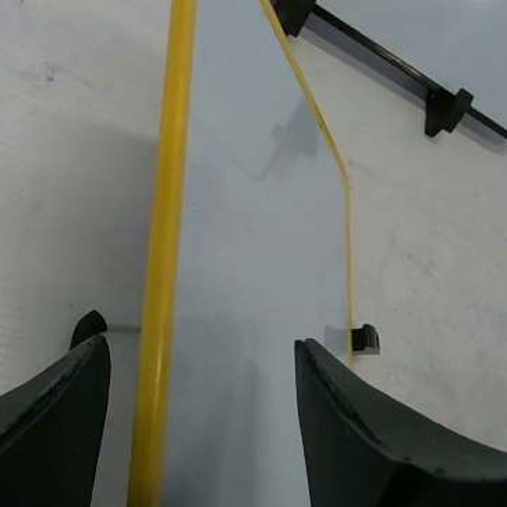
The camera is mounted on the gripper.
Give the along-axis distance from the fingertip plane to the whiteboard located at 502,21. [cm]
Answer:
31.9
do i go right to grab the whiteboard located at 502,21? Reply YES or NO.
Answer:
YES
